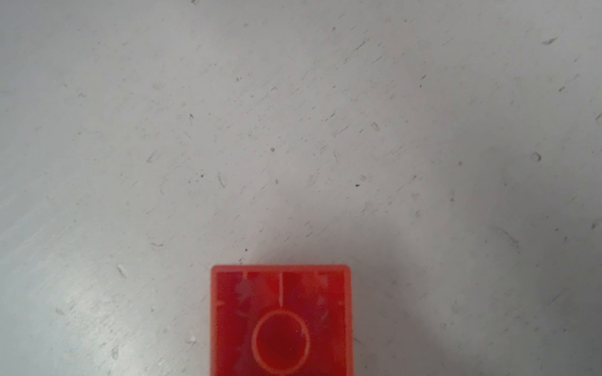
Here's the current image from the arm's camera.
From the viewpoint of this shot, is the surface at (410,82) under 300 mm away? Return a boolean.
True
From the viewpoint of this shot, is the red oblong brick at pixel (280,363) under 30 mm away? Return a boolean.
False
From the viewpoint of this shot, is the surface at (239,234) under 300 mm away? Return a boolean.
True
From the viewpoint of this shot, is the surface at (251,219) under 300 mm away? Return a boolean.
True
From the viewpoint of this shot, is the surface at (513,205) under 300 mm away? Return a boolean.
True
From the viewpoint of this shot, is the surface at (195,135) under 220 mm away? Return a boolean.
True
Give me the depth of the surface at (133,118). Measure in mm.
About 138 mm.
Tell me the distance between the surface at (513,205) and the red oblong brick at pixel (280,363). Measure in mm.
About 107 mm.
